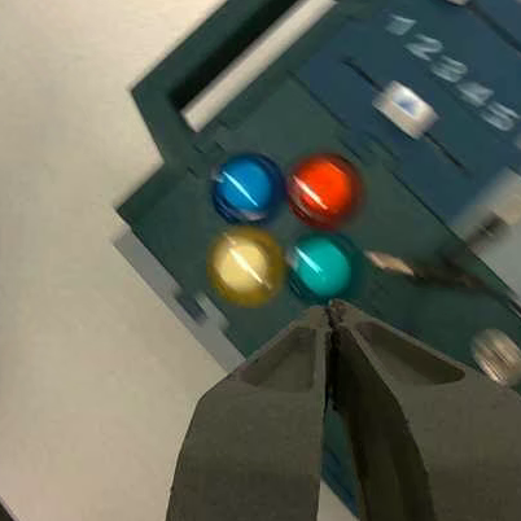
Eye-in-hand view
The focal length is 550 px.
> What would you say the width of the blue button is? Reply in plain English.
The breadth of the blue button is about 30 mm.
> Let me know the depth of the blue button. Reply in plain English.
The distance from the camera to the blue button comes out to 231 mm.
